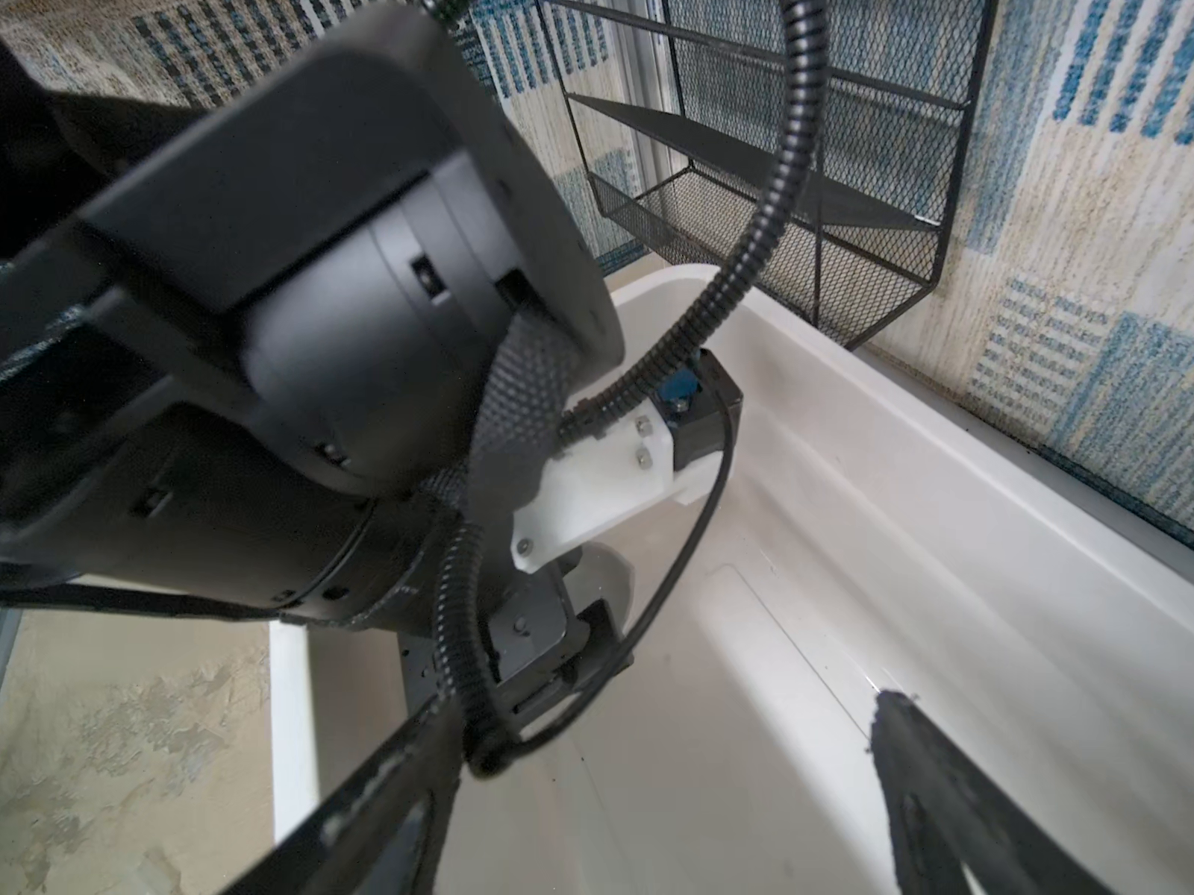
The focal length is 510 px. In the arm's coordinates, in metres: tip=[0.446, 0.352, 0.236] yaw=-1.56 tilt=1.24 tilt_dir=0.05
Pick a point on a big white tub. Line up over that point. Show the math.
Big white tub: pixel (1180, 725)
Going straight down, the gripper lands at: (724, 873)
Error right in the picture ~ 0.139 m
Error up in the picture ~ 0.013 m
Picture right, in the arm's axes = (cos(yaw), sin(yaw)) = (cos(-1.56), sin(-1.56)) = (0.011, -1.000)
Picture up, in the arm's axes = (-sin(yaw), cos(yaw)) = (1.000, 0.011)
Move = error right * picture right + error up * picture up = 0.139 * (0.011, -1.000) + 0.013 * (1.000, 0.011) = (0.015, -0.139) m
Goal = tip + move = (0.446, 0.352) + (0.015, -0.139) = (0.461, 0.213) m
Length of the move = sqrt(0.015**2 + (-0.139)**2) = 0.140 m
Already lined up (within 0.02 m)? 0.140 >= 0.02, so no
